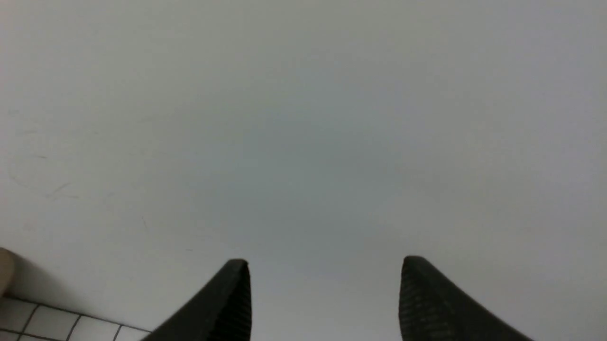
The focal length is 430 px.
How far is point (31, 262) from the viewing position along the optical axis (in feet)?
1.477

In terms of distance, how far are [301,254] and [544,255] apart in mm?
197

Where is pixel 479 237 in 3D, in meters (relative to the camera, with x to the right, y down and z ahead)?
(0.130, 0.047, 0.338)

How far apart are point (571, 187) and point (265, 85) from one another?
8.86 inches

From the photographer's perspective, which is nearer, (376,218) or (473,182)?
(473,182)

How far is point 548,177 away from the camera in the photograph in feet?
0.989

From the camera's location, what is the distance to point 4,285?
1.356 ft

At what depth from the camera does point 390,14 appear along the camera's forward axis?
0.797ft

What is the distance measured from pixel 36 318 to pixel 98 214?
202 millimetres

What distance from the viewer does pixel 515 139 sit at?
285 mm

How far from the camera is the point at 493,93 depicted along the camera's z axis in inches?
10.49

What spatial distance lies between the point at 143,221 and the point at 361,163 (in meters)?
0.205

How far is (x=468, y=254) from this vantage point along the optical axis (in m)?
0.351

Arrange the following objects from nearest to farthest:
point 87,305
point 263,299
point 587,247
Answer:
1. point 587,247
2. point 263,299
3. point 87,305

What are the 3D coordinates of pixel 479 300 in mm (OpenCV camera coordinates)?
(150, 111, 389)

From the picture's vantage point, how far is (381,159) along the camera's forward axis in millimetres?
305

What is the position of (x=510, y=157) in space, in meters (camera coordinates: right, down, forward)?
(0.134, -0.014, 0.294)

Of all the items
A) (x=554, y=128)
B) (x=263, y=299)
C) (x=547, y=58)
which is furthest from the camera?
(x=263, y=299)

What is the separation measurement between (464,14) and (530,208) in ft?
0.519

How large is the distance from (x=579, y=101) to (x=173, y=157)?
0.279 m

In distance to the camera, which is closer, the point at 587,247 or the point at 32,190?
the point at 587,247

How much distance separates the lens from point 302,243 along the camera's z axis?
37.1 centimetres

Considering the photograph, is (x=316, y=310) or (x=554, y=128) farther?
(x=316, y=310)
